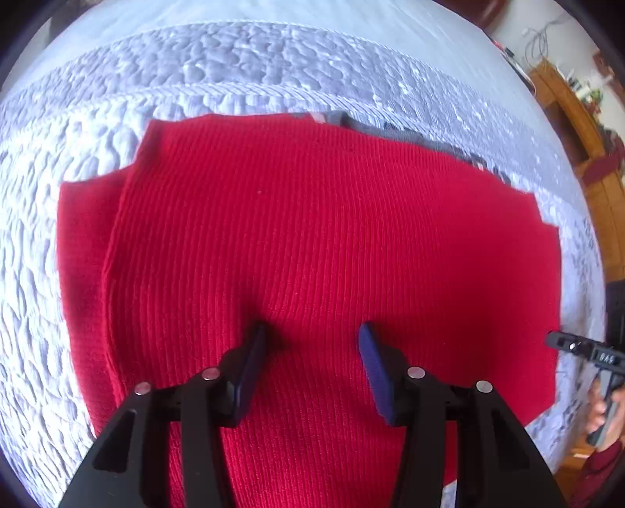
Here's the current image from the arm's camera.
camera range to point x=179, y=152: 11 cm
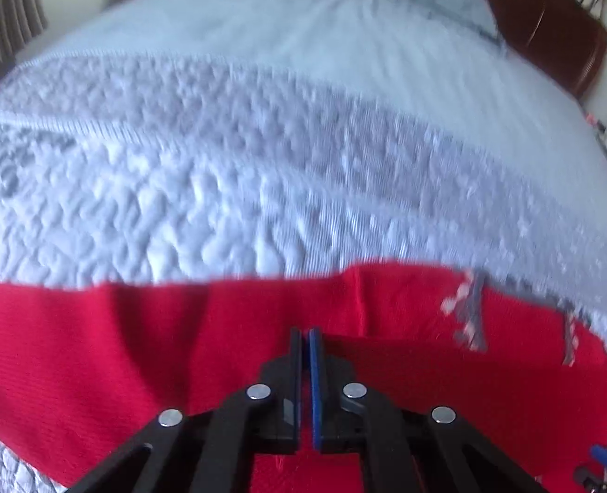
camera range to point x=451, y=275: 19 cm
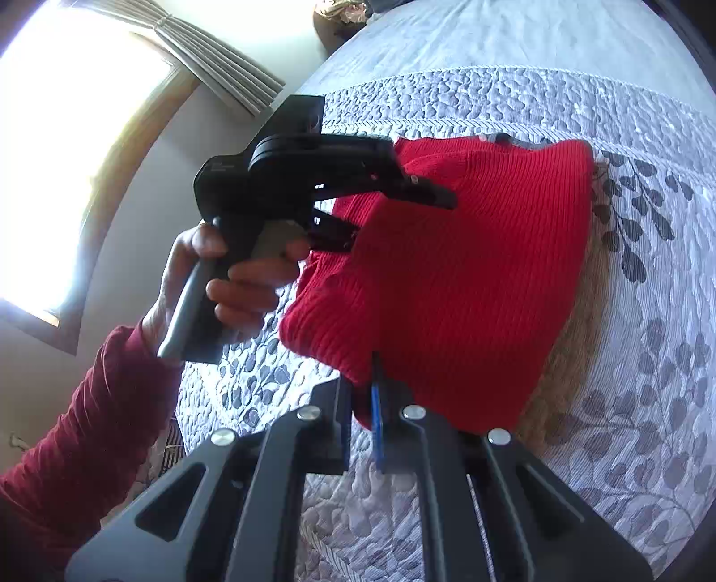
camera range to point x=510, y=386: 14 cm
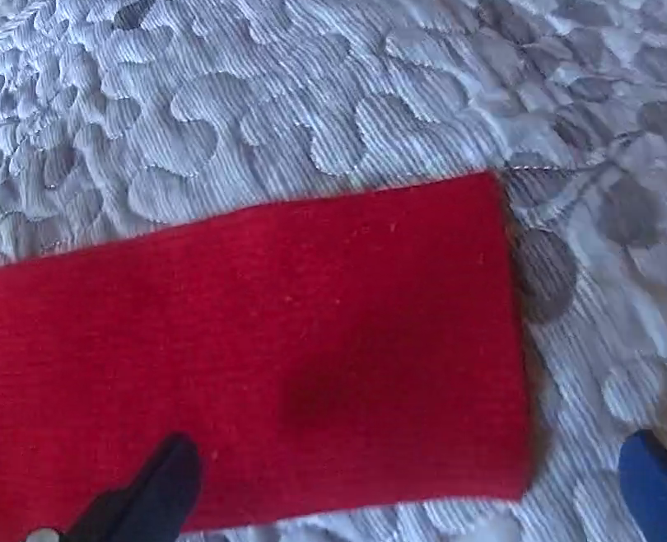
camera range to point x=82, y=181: 18 cm
